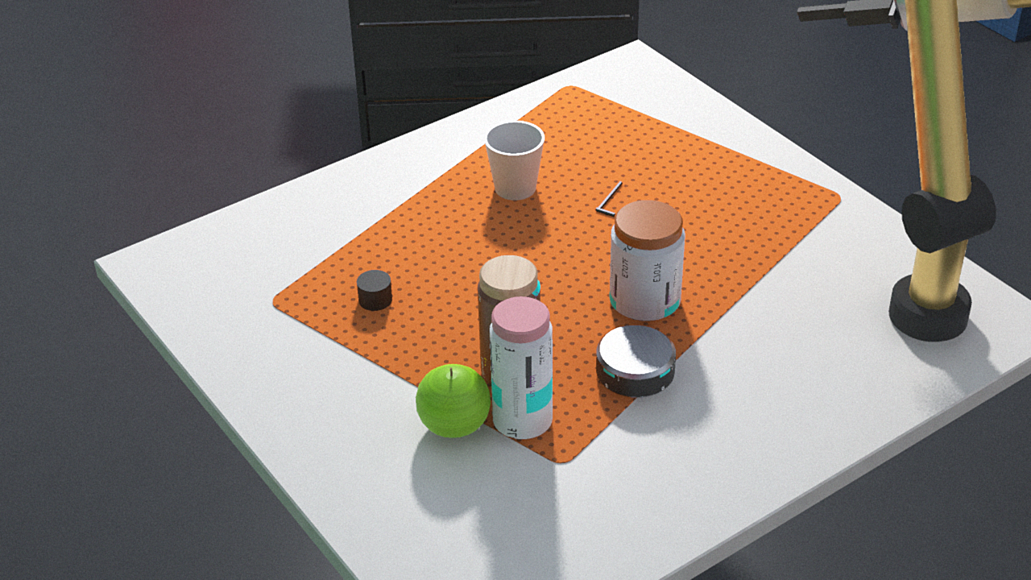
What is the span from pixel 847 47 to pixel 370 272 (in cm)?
184.3

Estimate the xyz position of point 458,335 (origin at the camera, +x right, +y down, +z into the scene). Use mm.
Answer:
(-63, 51, 1781)

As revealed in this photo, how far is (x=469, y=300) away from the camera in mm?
1828

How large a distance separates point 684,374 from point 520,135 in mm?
415

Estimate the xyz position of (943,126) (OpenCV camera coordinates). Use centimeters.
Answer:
(43.8, -16.7, 163.6)

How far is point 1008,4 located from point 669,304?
18.92 inches

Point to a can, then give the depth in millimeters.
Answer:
[635, 361], 1692 millimeters

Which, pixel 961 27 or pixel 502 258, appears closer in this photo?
pixel 502 258

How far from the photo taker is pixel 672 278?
5.770 feet

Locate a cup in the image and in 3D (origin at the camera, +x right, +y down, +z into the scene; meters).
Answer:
(515, 158), at (0.000, -0.158, 1.918)

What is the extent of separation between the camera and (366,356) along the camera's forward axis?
1.757 metres

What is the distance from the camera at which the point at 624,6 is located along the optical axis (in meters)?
2.837

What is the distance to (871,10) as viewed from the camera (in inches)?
68.74

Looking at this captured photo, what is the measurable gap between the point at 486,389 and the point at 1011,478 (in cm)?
112.5

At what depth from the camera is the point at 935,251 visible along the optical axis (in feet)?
5.588

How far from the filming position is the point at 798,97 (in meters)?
3.233

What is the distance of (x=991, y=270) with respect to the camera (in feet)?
9.198

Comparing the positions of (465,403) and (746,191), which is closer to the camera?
(465,403)

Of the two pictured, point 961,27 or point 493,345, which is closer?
point 493,345
